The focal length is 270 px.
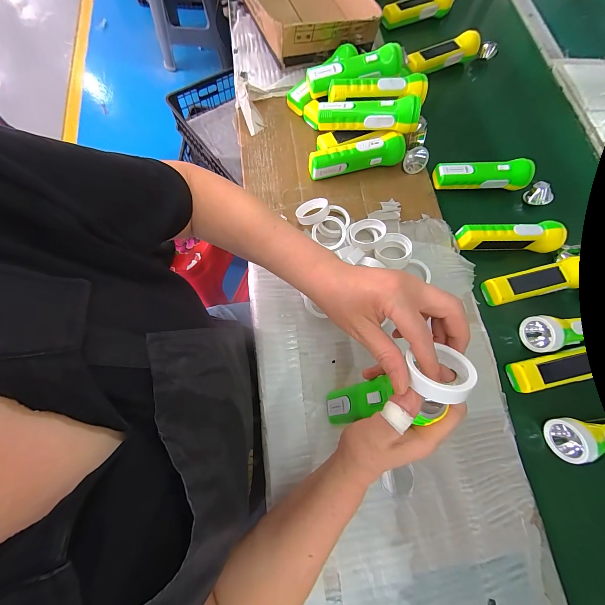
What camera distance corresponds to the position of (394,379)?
0.676 ft

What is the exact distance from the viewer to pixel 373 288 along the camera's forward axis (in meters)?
0.215

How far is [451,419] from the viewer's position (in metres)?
0.225

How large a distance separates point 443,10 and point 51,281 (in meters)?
0.834

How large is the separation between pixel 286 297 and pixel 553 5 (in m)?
0.900

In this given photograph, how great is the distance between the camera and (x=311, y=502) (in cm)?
26.0

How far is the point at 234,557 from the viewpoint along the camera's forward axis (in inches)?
10.73

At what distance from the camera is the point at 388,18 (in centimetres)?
54.9

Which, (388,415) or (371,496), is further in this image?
(371,496)

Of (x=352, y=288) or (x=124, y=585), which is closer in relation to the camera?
(x=124, y=585)

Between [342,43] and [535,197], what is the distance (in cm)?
43.6

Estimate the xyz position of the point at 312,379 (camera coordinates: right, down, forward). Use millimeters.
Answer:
(14, 106, 368)

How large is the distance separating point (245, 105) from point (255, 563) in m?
0.617

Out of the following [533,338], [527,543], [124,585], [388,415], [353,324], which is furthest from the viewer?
[533,338]

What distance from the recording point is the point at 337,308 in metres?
0.239

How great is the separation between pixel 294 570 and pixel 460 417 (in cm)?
19.9

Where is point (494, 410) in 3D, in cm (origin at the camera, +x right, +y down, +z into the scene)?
(25.8, 14.4, 36.0)

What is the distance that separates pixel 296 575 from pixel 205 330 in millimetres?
232

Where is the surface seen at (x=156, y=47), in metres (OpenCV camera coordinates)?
(-0.727, -1.274, 1.343)

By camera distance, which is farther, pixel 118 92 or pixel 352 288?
pixel 118 92

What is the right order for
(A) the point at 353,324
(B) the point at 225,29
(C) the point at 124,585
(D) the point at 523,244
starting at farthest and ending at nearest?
1. (B) the point at 225,29
2. (D) the point at 523,244
3. (A) the point at 353,324
4. (C) the point at 124,585

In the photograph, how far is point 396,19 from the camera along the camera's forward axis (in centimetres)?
55.2

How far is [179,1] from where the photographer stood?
134.4 cm
